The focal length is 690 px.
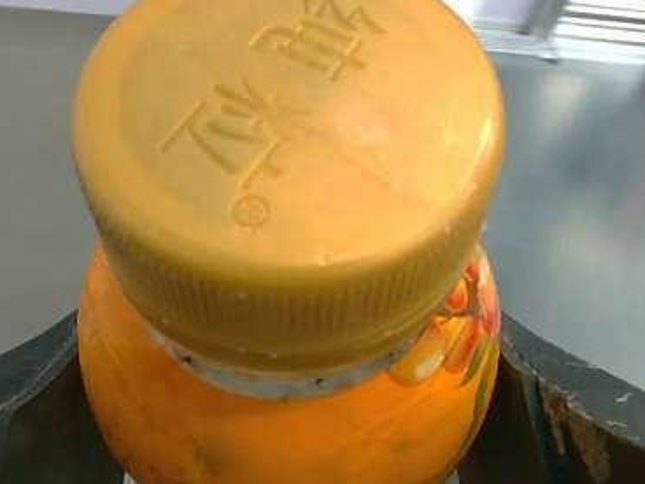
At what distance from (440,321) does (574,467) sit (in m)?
0.023

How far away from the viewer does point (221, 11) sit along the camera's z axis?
2.63 inches

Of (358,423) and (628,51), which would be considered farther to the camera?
(628,51)

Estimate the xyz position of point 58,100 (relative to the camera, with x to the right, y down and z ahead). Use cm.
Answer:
(-26.6, -14.2, 66.9)

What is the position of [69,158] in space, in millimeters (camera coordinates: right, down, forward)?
(-238, -78, 628)

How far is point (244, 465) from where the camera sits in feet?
0.275

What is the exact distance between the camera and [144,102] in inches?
2.41

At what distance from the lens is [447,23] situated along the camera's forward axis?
0.070 meters

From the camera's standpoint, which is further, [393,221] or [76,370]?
[76,370]

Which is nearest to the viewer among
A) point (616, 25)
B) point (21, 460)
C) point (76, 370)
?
point (21, 460)

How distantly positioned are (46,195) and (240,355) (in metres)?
0.583

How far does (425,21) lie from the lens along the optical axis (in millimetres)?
70

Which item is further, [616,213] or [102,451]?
[616,213]

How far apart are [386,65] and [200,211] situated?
0.077ft

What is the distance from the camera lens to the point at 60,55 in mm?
710

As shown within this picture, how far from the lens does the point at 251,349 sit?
0.221ft

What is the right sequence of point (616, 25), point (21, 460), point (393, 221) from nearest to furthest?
point (393, 221)
point (21, 460)
point (616, 25)

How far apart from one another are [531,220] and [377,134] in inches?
25.59

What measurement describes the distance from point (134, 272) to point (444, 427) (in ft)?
0.168

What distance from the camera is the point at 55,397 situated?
0.091 m

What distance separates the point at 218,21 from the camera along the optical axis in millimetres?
66

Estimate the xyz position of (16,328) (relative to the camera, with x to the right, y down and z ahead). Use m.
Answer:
(-0.237, 0.067, 0.519)
